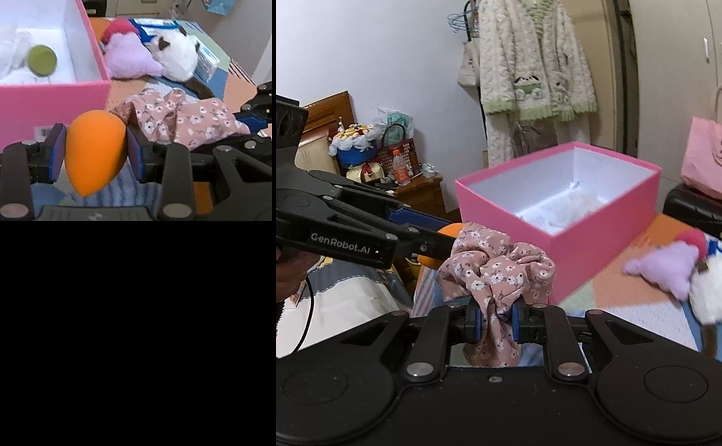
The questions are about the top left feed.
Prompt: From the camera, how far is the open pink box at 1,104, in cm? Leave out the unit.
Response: 22

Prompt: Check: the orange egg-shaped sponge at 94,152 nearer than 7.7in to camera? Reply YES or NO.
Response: YES

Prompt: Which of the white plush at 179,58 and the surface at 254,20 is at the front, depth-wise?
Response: white plush at 179,58

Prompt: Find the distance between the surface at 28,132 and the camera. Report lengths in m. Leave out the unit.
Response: 0.26

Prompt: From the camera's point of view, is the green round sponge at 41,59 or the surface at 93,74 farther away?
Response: green round sponge at 41,59

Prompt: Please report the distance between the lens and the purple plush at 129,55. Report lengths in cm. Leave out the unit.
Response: 42

